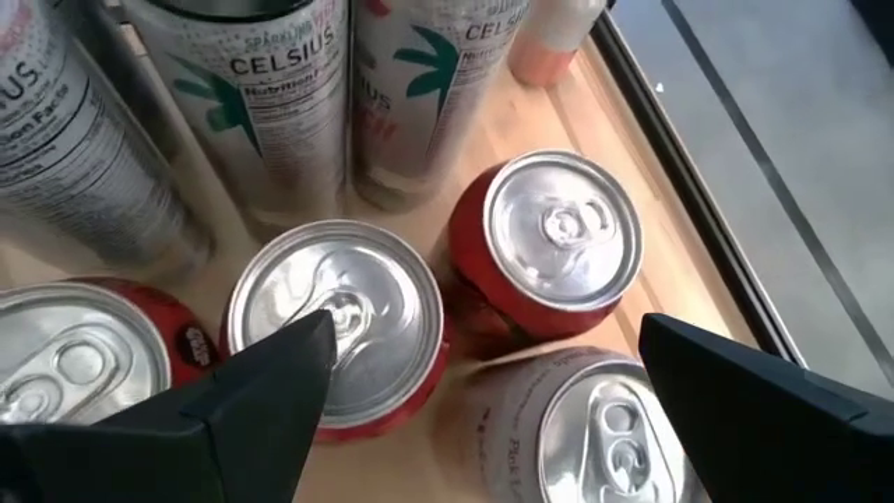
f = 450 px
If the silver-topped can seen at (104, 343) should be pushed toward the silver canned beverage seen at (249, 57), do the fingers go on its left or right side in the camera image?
left
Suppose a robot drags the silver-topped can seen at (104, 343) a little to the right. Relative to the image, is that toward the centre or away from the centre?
toward the centre
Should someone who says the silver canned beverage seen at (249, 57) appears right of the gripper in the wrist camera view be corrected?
yes
